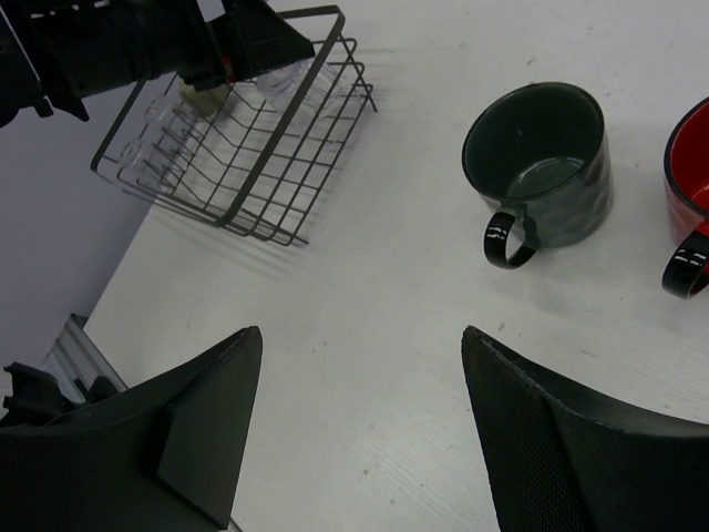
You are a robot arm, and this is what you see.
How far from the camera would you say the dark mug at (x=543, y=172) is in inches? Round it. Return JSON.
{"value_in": 14}
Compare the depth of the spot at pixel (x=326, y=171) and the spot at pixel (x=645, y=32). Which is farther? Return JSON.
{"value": "spot at pixel (x=326, y=171)"}
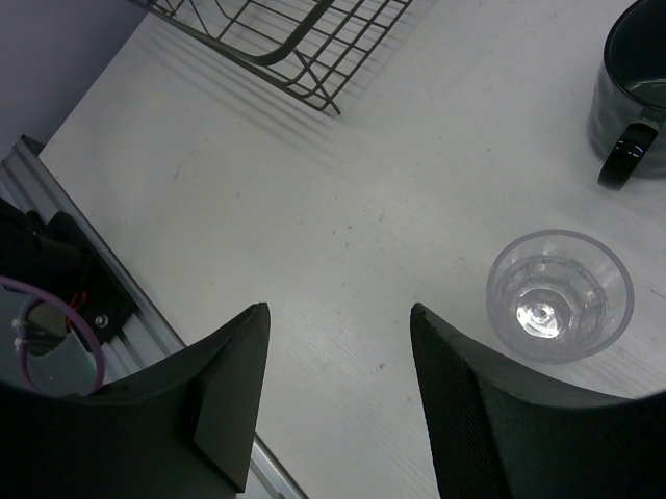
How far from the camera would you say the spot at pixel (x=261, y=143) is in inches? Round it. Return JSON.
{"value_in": 17}
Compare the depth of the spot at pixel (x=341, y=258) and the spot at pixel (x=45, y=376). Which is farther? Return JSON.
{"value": "spot at pixel (x=45, y=376)"}
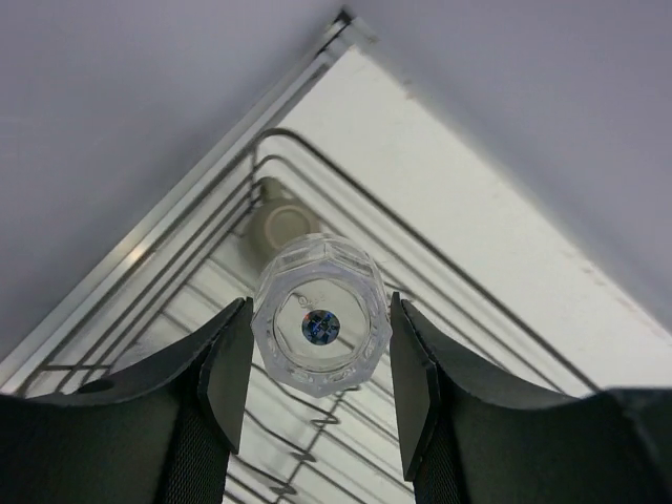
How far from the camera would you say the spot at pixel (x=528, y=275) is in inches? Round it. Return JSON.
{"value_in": 20}
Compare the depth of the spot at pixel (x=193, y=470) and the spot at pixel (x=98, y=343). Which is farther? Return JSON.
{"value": "spot at pixel (x=98, y=343)"}
